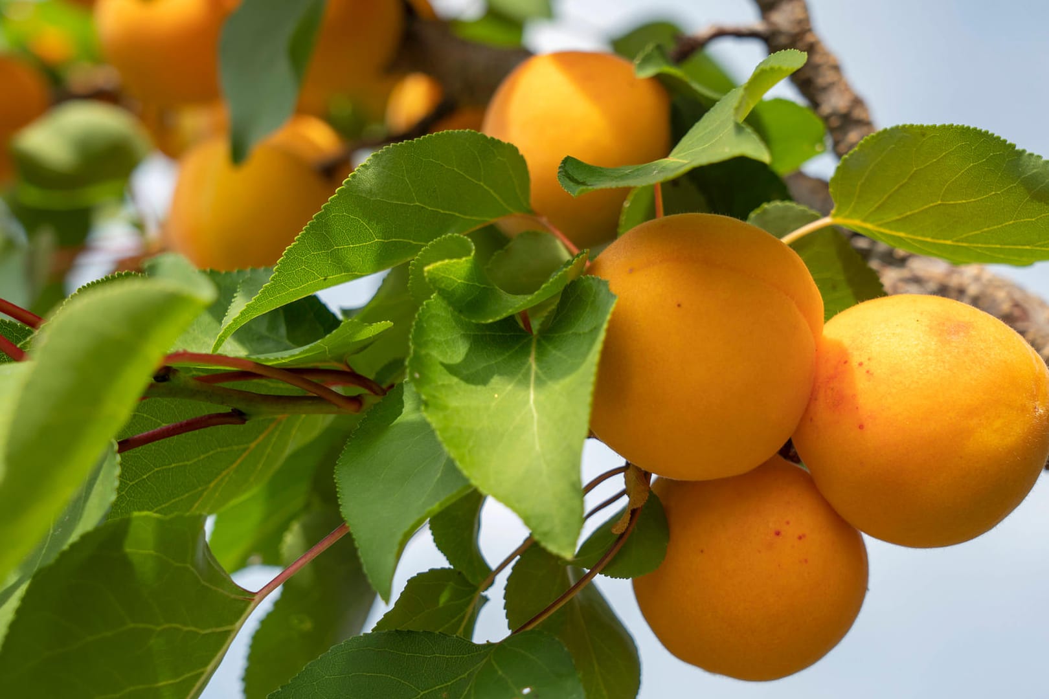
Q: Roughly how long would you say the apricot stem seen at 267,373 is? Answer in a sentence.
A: My estimate is 3.8 cm.
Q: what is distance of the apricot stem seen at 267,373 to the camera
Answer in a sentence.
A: It's roughly 26.1 cm from the lens.
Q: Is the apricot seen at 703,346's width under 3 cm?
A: no
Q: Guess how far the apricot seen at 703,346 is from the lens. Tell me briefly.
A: Around 23.1 cm.
